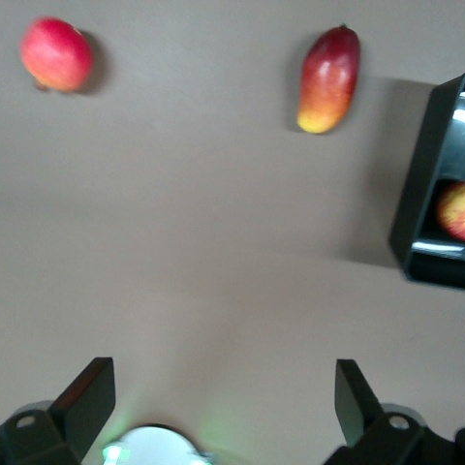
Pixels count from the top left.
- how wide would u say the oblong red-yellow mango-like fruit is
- 6.4 centimeters.
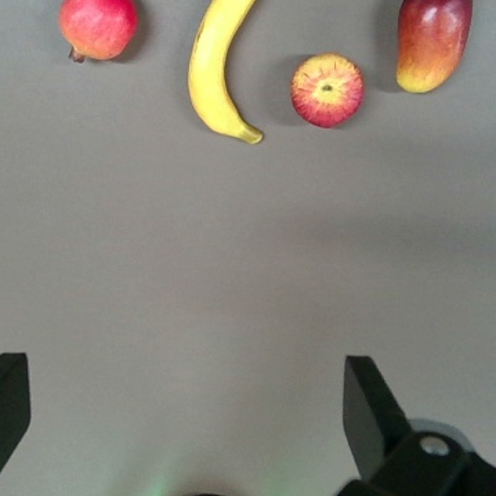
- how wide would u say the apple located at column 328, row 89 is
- 6.9 centimeters.
